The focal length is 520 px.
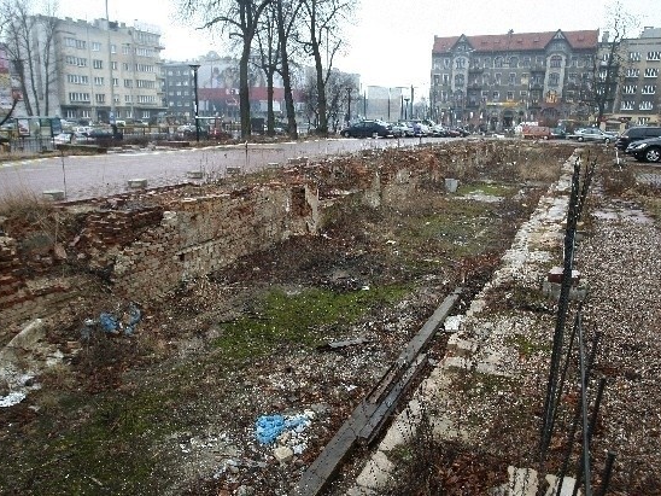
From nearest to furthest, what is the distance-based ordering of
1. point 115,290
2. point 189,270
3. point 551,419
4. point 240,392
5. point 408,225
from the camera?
point 551,419, point 240,392, point 115,290, point 189,270, point 408,225

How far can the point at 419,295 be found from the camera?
7.42 metres

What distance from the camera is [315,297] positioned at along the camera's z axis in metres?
7.26

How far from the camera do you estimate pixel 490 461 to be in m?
3.65

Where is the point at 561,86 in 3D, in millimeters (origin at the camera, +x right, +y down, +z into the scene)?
(34816, -24403, 79773)

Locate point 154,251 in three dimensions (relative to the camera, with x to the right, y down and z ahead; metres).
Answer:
(-2.39, 0.05, 7.00)

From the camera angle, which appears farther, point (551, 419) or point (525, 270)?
point (525, 270)

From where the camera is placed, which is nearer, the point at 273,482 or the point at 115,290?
the point at 273,482

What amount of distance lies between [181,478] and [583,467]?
2686 mm

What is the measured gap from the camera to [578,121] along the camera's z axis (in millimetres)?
75157

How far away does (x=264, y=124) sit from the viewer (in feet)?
135

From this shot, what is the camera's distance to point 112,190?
8.67m

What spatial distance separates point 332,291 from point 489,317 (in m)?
2.24

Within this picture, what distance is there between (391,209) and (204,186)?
5574 millimetres

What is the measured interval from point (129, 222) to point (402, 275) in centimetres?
415

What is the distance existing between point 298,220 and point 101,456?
6.69 m

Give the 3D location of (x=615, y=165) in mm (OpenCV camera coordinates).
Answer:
(11453, -3299, 21322)

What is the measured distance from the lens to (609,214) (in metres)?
13.3

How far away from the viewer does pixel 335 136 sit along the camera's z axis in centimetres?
3381

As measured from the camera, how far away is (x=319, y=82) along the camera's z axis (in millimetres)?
33494

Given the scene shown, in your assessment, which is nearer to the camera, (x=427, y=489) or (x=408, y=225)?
(x=427, y=489)

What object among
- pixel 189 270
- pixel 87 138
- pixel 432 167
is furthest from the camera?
pixel 87 138

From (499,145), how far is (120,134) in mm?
21974
